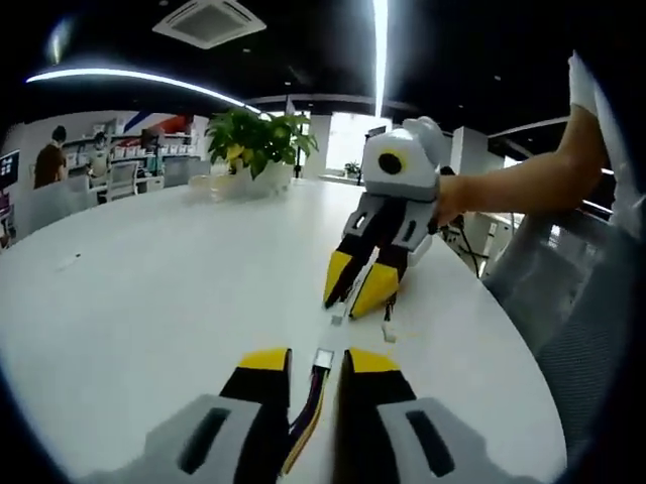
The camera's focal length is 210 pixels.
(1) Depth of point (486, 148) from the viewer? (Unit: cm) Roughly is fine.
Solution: 335cm
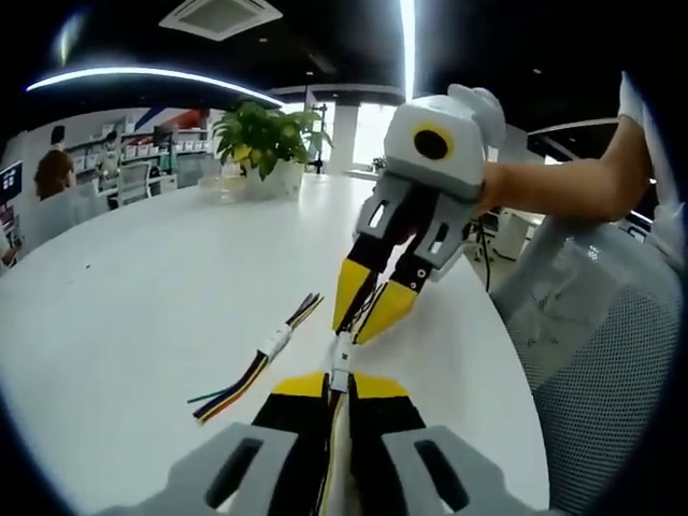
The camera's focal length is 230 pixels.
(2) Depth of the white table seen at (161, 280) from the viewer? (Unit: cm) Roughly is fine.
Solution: 21cm
